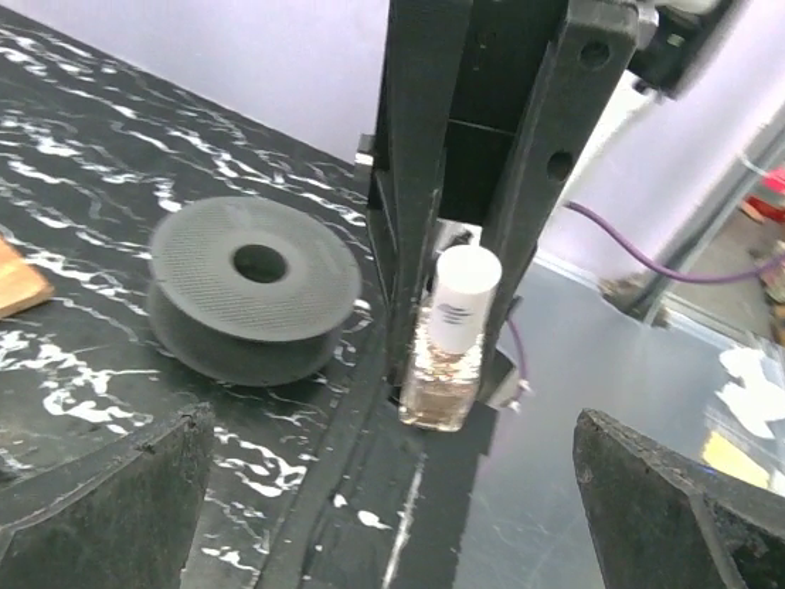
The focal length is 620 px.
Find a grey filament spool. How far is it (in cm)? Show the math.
Pixel: (254, 290)
Edge pixels: (151, 257), (342, 325)
Size in the image = sqrt((342 - 151)**2 + (325 - 257)**2) = 203 px
Actual size ~ 18.0 cm
Depth = focal length * actual size / size in the image = 620 * 18.0 / 203 = 55.0 cm
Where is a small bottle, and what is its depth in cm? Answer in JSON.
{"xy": [442, 381], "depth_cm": 18.4}
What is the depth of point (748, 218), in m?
3.20
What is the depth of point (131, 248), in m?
0.63
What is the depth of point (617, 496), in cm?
11.9
